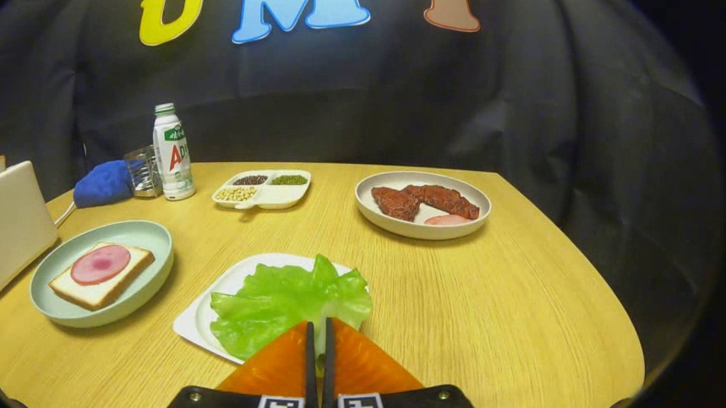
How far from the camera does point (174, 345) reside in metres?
0.156

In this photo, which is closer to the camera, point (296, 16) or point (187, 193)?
point (187, 193)

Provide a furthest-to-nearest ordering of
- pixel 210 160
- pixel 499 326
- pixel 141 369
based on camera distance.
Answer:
pixel 210 160, pixel 499 326, pixel 141 369

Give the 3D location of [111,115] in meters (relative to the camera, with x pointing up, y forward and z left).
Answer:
(0.443, 0.719, 0.995)

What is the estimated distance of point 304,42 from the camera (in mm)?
587

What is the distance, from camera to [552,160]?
1.993 ft

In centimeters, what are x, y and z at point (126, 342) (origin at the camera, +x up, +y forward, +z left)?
(-13.7, 14.1, 19.7)

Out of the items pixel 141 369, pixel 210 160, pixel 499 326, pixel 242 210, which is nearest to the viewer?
pixel 141 369

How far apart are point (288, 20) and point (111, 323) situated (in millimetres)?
819

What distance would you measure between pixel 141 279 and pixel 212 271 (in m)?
0.085

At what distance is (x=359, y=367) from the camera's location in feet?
0.302

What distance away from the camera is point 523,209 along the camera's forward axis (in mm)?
444

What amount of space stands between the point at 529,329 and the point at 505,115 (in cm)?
59.9

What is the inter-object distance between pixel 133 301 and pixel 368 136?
605 millimetres

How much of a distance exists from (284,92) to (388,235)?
530mm

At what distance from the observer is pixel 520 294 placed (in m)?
0.241

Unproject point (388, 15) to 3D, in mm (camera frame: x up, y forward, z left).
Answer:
(537, 534, -87)

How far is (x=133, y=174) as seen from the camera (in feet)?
1.424

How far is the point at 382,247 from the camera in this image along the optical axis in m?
0.324

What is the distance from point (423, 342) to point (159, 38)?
1167mm

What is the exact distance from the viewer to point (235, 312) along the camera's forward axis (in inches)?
5.83

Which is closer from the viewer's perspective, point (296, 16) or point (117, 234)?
point (117, 234)
